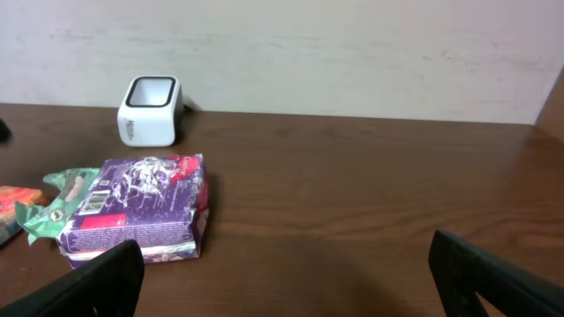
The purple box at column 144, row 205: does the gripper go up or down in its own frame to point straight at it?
Down
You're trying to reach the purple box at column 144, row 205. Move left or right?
Left
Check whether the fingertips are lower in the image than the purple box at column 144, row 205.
Yes
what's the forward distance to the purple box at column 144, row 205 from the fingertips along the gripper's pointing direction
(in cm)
15.3 centimetres
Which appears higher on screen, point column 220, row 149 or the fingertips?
Point column 220, row 149
